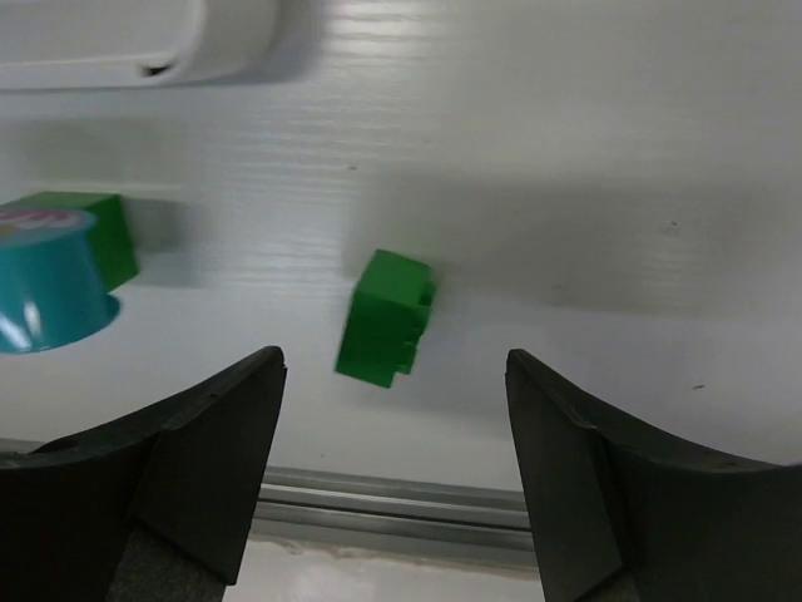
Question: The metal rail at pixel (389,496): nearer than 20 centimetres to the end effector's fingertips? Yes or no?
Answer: yes

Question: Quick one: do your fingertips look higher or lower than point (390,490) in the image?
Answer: higher

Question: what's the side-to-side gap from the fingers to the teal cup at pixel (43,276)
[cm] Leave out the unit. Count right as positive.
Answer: -9.8

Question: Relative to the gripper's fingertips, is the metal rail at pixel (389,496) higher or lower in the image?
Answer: lower

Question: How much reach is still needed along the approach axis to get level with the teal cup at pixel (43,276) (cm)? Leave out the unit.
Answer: 1.1

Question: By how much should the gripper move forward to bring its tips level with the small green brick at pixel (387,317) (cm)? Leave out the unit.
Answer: 0.7

